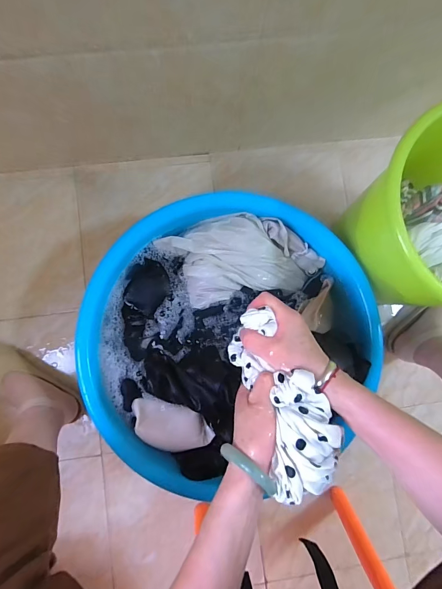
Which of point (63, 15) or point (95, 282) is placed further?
point (95, 282)

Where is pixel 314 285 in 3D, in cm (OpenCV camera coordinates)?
(16.9, -1.5, 58.9)

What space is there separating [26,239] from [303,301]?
23.34 inches

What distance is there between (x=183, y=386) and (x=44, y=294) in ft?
1.234

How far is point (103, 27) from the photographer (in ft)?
1.367

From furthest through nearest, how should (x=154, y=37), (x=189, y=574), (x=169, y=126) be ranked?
(x=169, y=126) > (x=154, y=37) > (x=189, y=574)

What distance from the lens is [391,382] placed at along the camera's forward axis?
73.7 centimetres

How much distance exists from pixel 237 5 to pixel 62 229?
52.2 cm

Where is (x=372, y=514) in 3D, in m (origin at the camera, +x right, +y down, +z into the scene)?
(0.335, 0.485, 0.721)

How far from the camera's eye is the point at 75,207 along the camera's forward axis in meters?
0.713

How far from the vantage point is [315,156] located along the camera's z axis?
74.5 centimetres

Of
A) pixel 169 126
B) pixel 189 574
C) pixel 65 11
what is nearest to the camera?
pixel 189 574

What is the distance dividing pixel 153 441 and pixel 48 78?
584 millimetres

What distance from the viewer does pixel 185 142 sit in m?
0.666

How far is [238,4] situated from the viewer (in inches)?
16.25

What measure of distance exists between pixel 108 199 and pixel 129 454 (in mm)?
513

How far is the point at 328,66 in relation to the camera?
0.538 metres

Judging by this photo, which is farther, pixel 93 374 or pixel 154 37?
pixel 93 374

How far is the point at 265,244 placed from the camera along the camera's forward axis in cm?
55.0

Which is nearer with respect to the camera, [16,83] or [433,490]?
[433,490]

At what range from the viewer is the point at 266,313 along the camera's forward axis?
377mm

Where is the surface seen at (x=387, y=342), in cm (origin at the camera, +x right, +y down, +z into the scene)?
(37.1, 10.7, 72.8)

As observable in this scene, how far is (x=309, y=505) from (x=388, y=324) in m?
0.424
